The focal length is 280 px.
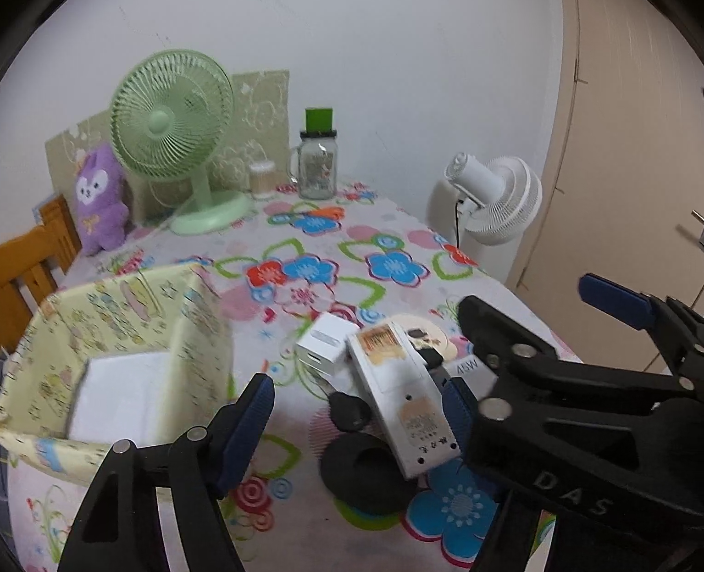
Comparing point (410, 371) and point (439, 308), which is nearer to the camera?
point (410, 371)

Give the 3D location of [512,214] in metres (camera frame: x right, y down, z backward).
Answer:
(0.412, -0.190, -0.631)

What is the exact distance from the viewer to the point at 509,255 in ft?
4.064

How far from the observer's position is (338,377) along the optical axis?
233 mm

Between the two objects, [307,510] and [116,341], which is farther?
[116,341]

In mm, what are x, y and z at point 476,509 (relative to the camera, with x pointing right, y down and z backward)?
(89, 157, -139)

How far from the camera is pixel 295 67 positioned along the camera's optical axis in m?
0.476

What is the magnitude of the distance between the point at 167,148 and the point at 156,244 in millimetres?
184

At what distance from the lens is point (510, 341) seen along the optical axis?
8.4 centimetres

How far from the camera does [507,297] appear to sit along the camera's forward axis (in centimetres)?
33.0

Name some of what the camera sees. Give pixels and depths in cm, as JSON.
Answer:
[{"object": "yellow patterned basket", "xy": [202, 332], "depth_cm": 16.9}, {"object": "small white cube", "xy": [328, 343], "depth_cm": 23.2}]

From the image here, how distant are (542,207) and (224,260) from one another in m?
1.245

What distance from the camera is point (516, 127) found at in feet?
2.613

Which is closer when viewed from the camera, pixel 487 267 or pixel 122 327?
pixel 122 327

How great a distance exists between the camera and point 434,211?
89.7cm

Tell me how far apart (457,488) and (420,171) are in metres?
0.806

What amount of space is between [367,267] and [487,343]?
11.19 inches

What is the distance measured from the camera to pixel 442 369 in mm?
217
